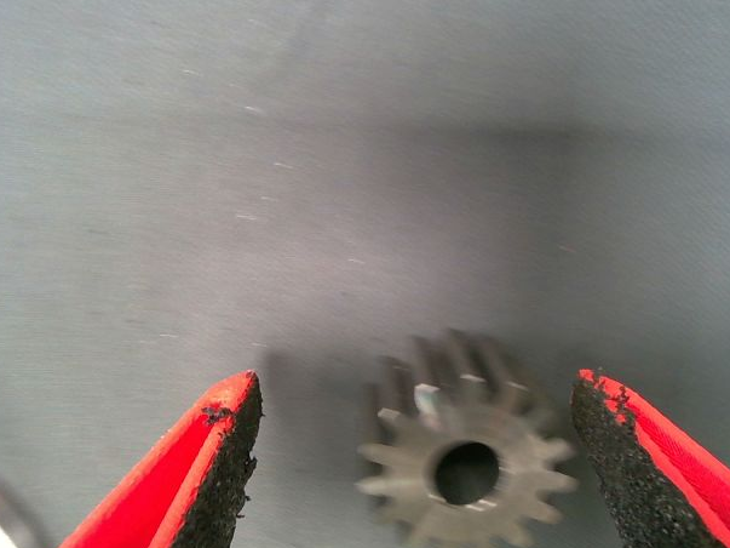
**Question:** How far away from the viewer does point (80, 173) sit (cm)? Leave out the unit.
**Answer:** 10.3

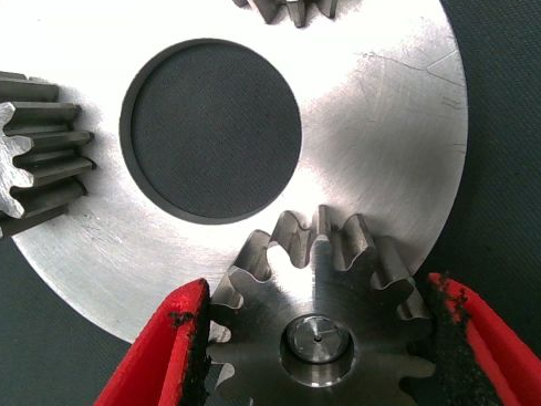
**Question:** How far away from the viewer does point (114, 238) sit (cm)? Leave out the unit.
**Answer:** 12.5

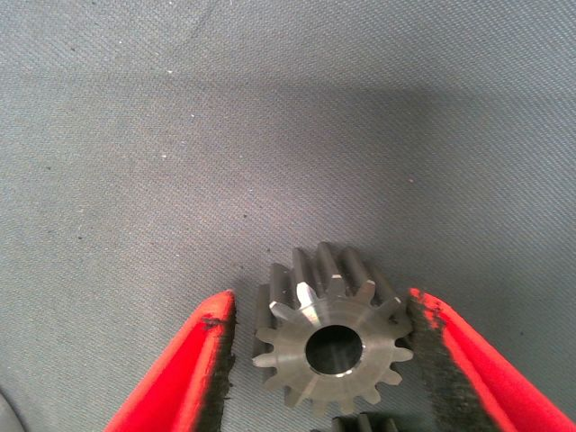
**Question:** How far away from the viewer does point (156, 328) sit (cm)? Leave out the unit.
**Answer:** 11.2

